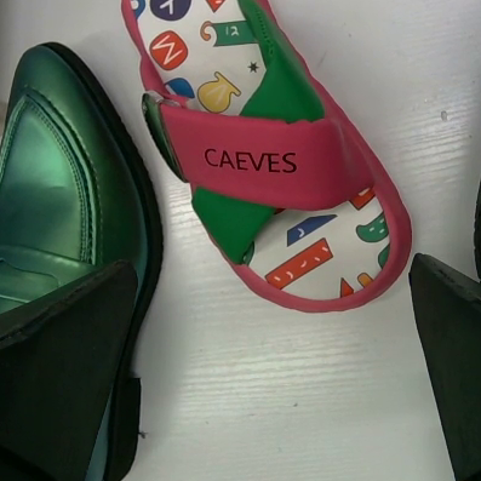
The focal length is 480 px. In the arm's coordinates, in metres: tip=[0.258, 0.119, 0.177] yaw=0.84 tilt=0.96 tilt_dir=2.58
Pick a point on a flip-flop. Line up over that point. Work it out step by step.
Flip-flop: pixel (295, 198)
Spot straight below the gripper: (331, 254)
Gap right in the image ≈ -0.008 m
Gap up in the image ≈ 0.027 m
Image right, in the arm's axes = (cos(yaw), sin(yaw)) = (cos(0.84), sin(0.84)) = (0.667, 0.745)
Image up, in the arm's axes = (-sin(yaw), cos(yaw)) = (-0.745, 0.667)
Move = gap right × image right + gap up × image up = -0.008 × (0.667, 0.745) + 0.027 × (-0.745, 0.667) = (-0.025, 0.012) m
Goal = tip + move = (0.258, 0.119) + (-0.025, 0.012) = (0.233, 0.131) m
Distance to move = √((-0.025)² + 0.012²) = 0.028 m
Lined up before moving (within 0.02 m)? 0.028 ≥ 0.02, so no
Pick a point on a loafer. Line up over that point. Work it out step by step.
Loafer: pixel (72, 210)
Spot straight below the gripper: (331, 254)
Gap right in the image ≈ -0.151 m
Gap up in the image ≈ 0.027 m
Image right, in the arm's axes = (cos(yaw), sin(yaw)) = (cos(0.84), sin(0.84)) = (0.667, 0.745)
Image up, in the arm's axes = (-sin(yaw), cos(yaw)) = (-0.745, 0.667)
Move = gap right × image right + gap up × image up = -0.151 × (0.667, 0.745) + 0.027 × (-0.745, 0.667) = (-0.121, -0.094) m
Goal = tip + move = (0.258, 0.119) + (-0.121, -0.094) = (0.137, 0.025) m
Distance to move = √((-0.121)² + (-0.094)²) = 0.153 m
Lined up before moving (within 0.02 m)? 0.153 ≥ 0.02, so no
